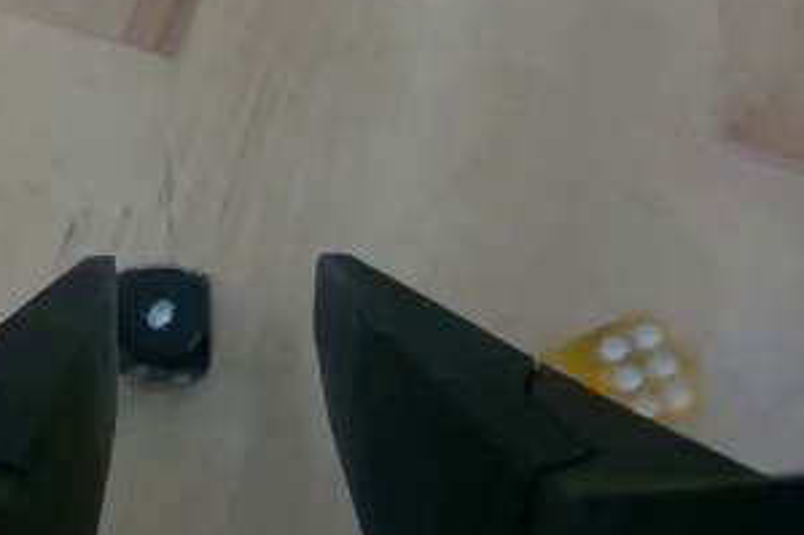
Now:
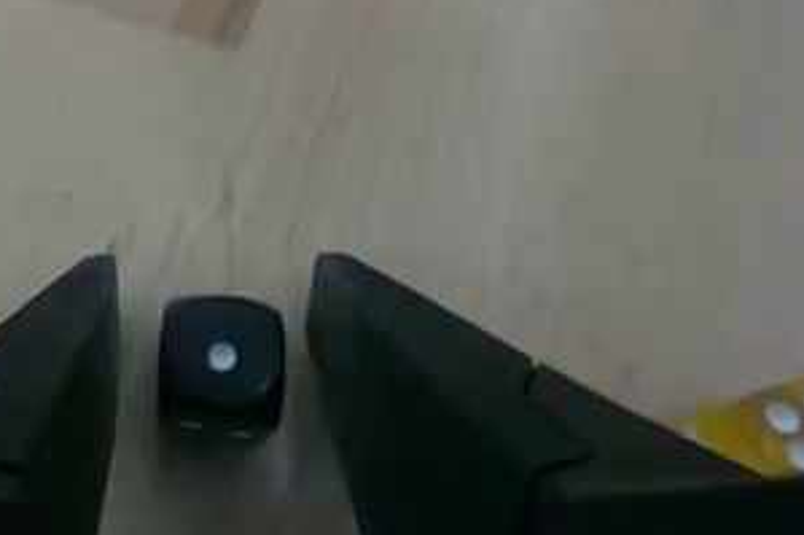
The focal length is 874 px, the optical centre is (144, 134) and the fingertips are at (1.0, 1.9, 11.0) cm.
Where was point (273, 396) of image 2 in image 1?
[201, 348]
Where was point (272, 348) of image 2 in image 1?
[200, 308]
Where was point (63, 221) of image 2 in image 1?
[30, 211]
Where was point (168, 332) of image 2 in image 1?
[121, 302]
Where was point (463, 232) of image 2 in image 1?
[371, 207]
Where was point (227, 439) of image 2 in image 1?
[164, 384]
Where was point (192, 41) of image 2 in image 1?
[137, 52]
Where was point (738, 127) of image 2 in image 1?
[599, 114]
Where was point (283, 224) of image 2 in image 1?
[217, 205]
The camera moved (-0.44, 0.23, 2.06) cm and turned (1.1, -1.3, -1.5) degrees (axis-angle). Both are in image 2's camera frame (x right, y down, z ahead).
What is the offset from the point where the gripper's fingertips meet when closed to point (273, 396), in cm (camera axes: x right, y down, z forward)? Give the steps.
Match in image 1: (201, 348)
Lens distortion: small
With the camera's turn undone = (201, 348) rotated by (-1.1, 1.3, 1.5) degrees = (215, 368)
Shift in x = 215 - 273 = -58 px
Pixels from centre = 215 - 144 = 71 px
Depth = (focal length * move right - pixels from centre * move ahead) / shift = (874 * (-0.44) - 71 * 2.06) / (-58) = (-384.56 - 146.26) / (-58) = -530.82 / (-58) = 9.2 cm
Right of the camera = (x - centre x) * depth / focal length = (273 - 144) * 9.2 / 874 = 1.4 cm
Down from the camera = (y - centre y) * depth / focal length = (396 - 134) * 9.2 / 874 = 2.8 cm
From the fingertips = (right, down, depth) - fingertips = (1.4, 2.8, 9.2) - (1.0, 1.9, 11.0) = (0.4, 0.9, -1.8) cm
Would closing now pinch that exact spot? yes
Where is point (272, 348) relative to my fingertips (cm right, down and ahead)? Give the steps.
Match in image 1: (200, 308)
Lens distortion: small
With the camera's turn undone = (200, 308) rotated by (-1.1, 1.3, 1.5) degrees = (215, 327)
Shift in x = 215 - 272 = -57 px
Pixels from centre = 215 - 144 = 71 px
Depth = (focal length * move right - pixels from centre * move ahead) / shift = (874 * (-0.44) - 71 * 2.06) / (-57) = (-384.56 - 146.26) / (-57) = -530.82 / (-57) = 9.3 cm
Right of the camera = (x - centre x) * depth / focal length = (272 - 144) * 9.3 / 874 = 1.4 cm
Down from the camera = (y - centre y) * depth / focal length = (348 - 134) * 9.3 / 874 = 2.3 cm
From the fingertips = (right, down, depth) - fingertips = (1.4, 2.3, 9.3) - (1.0, 1.9, 11.0) = (0.4, 0.4, -1.7) cm
Would closing now pinch that exact spot? yes
